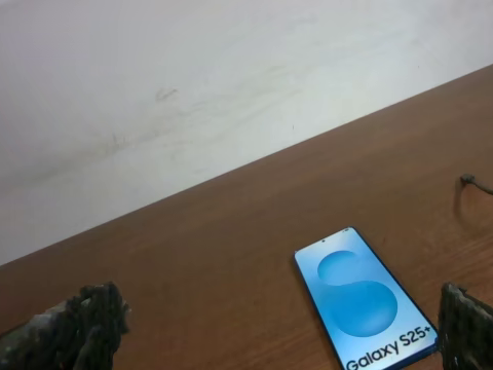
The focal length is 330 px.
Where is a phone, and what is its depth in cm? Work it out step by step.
Pixel: (381, 330)
Opposite edges: (322, 321), (400, 285)
Span in the image = √((400 - 322)² + (321 - 285)²) = 86 px
Real span ≈ 7.3 cm
Depth = focal length × real span / span in the image = 330 × 7.3 / 86 = 28.0 cm
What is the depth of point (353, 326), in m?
0.268
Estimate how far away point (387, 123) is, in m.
0.585
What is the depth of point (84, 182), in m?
0.583
